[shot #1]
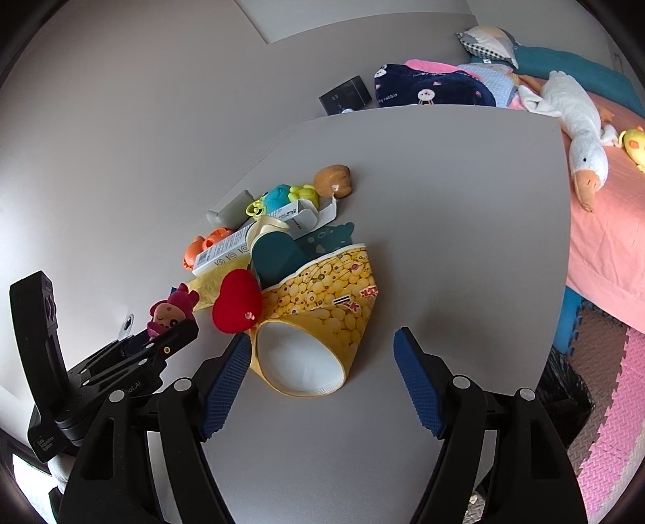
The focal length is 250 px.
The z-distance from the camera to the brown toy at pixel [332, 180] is 0.22m.
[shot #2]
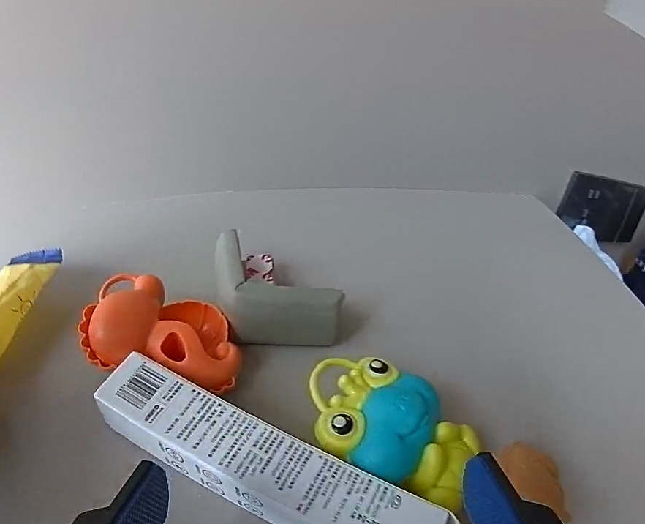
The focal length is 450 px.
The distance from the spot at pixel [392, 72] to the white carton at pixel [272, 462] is 0.29m.
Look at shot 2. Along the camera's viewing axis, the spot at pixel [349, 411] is 0.16m out.
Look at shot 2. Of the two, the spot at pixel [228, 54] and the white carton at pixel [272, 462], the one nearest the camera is the white carton at pixel [272, 462].
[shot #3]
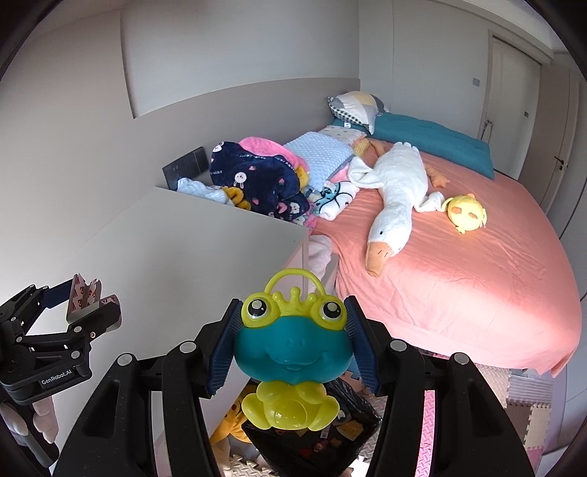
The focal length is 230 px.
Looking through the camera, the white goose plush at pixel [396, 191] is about 0.80m away.
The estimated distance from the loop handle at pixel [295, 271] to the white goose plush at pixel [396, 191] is 0.81m.
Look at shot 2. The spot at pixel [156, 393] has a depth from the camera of 0.16m.
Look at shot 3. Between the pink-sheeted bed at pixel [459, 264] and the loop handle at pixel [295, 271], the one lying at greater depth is the pink-sheeted bed.
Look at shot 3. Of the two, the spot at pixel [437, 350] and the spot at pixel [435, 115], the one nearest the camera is the spot at pixel [437, 350].
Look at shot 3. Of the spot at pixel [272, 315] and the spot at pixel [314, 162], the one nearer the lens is the spot at pixel [272, 315].
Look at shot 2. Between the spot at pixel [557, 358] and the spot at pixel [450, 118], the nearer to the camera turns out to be the spot at pixel [557, 358].
